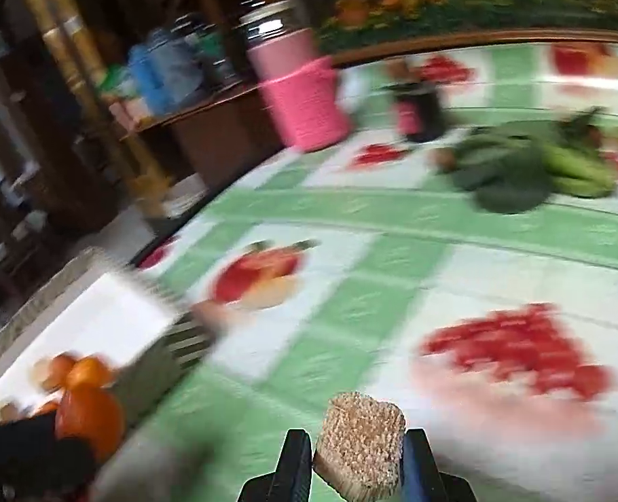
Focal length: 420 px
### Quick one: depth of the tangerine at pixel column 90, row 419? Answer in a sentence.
Along the camera's viewing axis, the tangerine at pixel column 90, row 419 is 0.137 m out.

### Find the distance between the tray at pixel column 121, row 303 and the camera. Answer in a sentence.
The camera sees the tray at pixel column 121, row 303 at a depth of 0.349 m.

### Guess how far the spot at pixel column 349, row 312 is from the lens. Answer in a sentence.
The spot at pixel column 349, row 312 lies at roughly 0.245 m from the camera.

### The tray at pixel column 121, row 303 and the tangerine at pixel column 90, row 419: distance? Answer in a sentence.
Going straight from the tray at pixel column 121, row 303 to the tangerine at pixel column 90, row 419 covers 0.229 m.

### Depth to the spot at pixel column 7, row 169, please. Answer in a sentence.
The distance from the camera to the spot at pixel column 7, row 169 comes out to 3.748 m.

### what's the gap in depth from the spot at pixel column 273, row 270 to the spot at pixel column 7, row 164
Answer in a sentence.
Along the optical axis, the spot at pixel column 7, row 164 is offset behind the spot at pixel column 273, row 270 by 3.424 m.

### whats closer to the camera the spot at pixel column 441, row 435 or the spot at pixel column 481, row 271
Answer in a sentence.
In this photo, of the spot at pixel column 441, row 435 and the spot at pixel column 481, row 271, the one closer to the camera is the spot at pixel column 441, row 435.

